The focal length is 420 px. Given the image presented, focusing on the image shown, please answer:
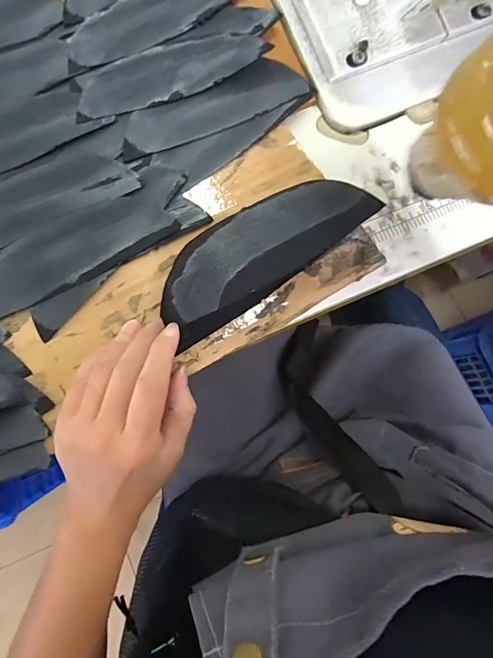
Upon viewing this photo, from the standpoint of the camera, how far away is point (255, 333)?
11.64 inches

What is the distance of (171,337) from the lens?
0.251 metres

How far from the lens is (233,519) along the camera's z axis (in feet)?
1.219

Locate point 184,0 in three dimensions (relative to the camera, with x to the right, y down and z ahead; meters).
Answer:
(-0.050, -0.258, 0.316)

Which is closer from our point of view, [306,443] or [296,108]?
[296,108]

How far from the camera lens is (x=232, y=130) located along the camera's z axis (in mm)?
313

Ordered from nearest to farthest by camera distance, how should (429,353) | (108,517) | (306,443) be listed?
(108,517) → (306,443) → (429,353)

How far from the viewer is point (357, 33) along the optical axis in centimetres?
32.8

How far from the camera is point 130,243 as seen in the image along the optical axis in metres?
0.286

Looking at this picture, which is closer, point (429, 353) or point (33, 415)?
point (33, 415)

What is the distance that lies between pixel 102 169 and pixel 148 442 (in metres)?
0.194

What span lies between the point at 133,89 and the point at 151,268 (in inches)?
5.46

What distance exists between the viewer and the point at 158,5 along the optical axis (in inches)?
12.36

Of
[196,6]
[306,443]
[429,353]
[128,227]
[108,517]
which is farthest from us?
[429,353]

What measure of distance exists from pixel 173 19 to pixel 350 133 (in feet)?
0.542

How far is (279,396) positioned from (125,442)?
268 millimetres

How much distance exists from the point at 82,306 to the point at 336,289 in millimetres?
178

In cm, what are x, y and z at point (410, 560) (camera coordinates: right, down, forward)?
(8.7, 12.6, 25.1)

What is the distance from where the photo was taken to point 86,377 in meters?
0.249

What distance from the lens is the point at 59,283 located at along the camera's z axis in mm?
273

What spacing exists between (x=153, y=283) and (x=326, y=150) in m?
0.171

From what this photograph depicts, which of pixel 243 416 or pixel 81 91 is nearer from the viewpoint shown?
pixel 81 91

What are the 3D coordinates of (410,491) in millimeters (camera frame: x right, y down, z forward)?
(131, 133, 375)
